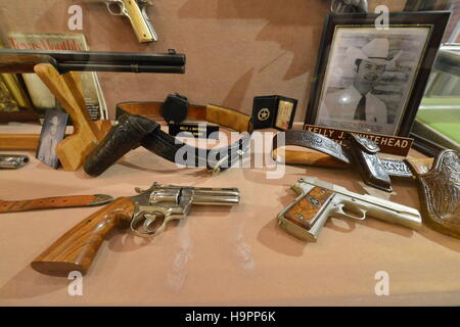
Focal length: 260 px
proximity winner the framed photograph located at <374, 71> vs the chrome revolver located at <123, 216> ... chrome revolver
the silver semi-automatic pistol located at <337, 206> depth value (inches) ... 14
depth to the spot at <141, 270> (inches) ... 12
camera range to the spot at <400, 262> (inches) ... 12
the spot at <3, 265> depth (inches) ... 12
the framed photograph located at <374, 71> to the silver semi-automatic pistol located at <337, 206> straight line (inches) ... 13
